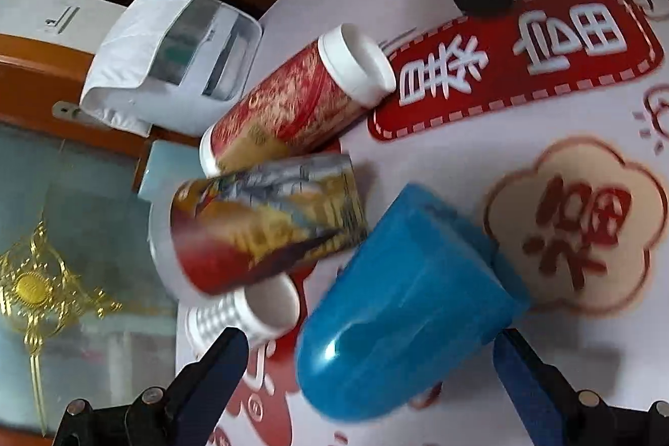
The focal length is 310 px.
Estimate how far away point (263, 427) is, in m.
0.25
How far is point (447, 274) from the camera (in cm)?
9.5
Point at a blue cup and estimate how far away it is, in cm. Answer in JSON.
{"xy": [428, 290], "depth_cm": 9.6}
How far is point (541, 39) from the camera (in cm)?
13.3
